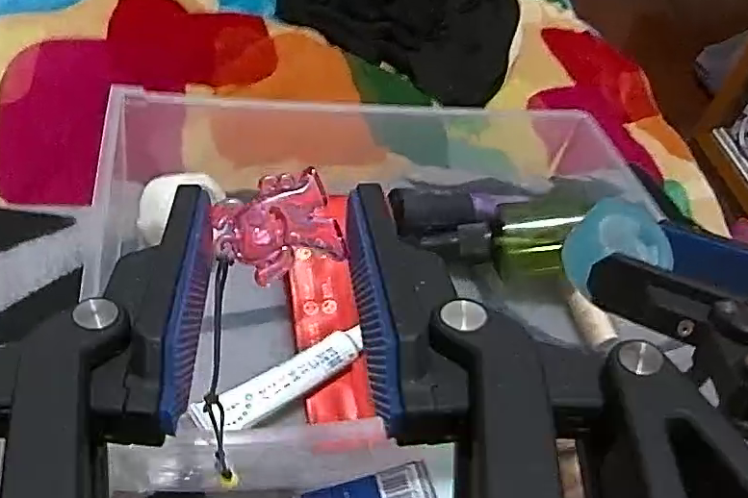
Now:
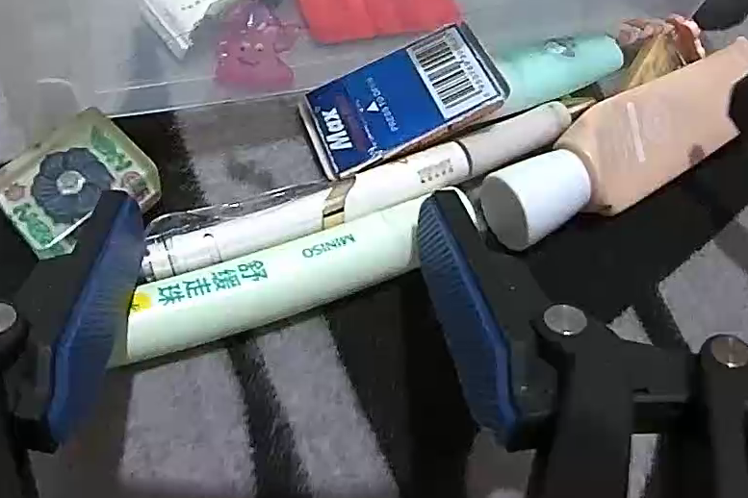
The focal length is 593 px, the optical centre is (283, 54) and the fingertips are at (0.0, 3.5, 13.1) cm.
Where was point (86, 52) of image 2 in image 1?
[146, 451]
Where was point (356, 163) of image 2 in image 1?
out of view
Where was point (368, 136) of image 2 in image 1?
out of view
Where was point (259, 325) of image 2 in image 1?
out of view
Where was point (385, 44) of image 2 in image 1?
[362, 464]
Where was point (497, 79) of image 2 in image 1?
out of view
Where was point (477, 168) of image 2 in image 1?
out of view
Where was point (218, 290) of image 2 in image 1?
out of view
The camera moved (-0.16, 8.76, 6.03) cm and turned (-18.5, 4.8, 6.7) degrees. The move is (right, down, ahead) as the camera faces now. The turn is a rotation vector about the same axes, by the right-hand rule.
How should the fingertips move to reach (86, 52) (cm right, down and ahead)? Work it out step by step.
Same point in image 1: (146, 451)
Lens distortion: too large to triangulate
Depth by eye ≈ 12.6 cm
Right of the camera ≈ -4.4 cm
Down from the camera ≈ 0.0 cm
Offset = (right, down, depth) - fingertips = (-4.4, 0.0, 12.6) - (0.0, 3.5, 13.1) = (-4.4, -3.5, -0.5) cm
Would the fingertips close on that exact spot? no
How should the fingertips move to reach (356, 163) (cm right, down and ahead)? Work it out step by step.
Same point in image 1: out of view, so can't triangulate
Depth by eye ≈ 14.3 cm
Right of the camera = (x - centre x) × depth / focal length = (356 - 283) × 14.3 / 593 = 1.8 cm
Down from the camera = (y - centre y) × depth / focal length = (163 - 54) × 14.3 / 593 = 2.6 cm
Offset = (right, down, depth) - fingertips = (1.8, 2.6, 14.3) - (0.0, 3.5, 13.1) = (1.8, -0.9, 1.2) cm
Would the fingertips close on that exact spot? maybe
